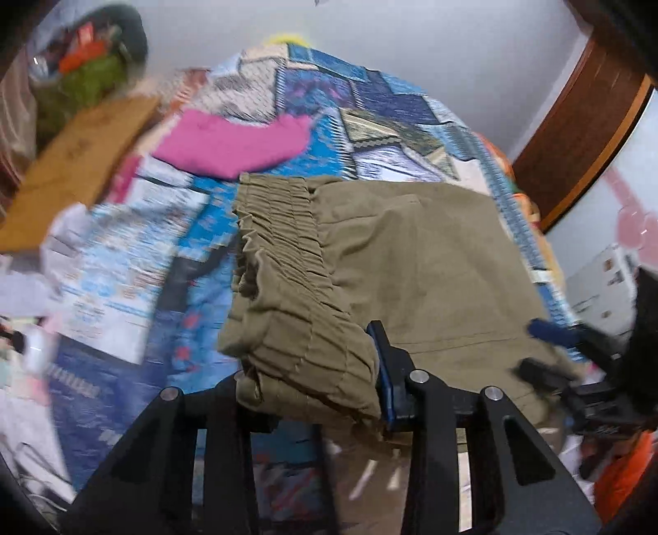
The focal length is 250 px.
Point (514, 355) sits fifteen centimetres from the camera.
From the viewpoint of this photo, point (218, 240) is twenty-four centimetres away.
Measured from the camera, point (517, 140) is one hundred seventy centimetres away.
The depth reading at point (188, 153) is thirty-one centimetres.
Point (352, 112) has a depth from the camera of thirty-eight centimetres.
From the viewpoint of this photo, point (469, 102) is one hundred forty centimetres away.
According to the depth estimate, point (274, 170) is thirty-one centimetres from the camera.
